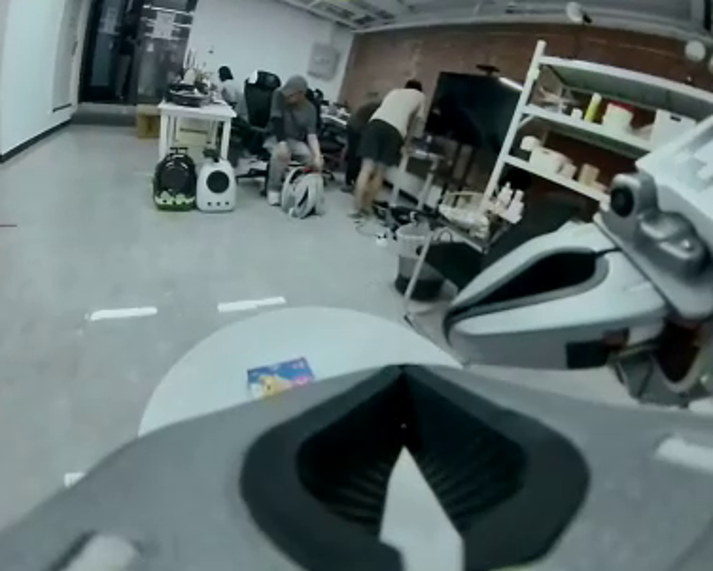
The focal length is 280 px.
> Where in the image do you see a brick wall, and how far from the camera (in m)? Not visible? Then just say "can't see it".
(426, 50), 3.04 m
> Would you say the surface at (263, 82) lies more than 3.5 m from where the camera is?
nope
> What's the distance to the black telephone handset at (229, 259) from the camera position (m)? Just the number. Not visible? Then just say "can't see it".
can't see it
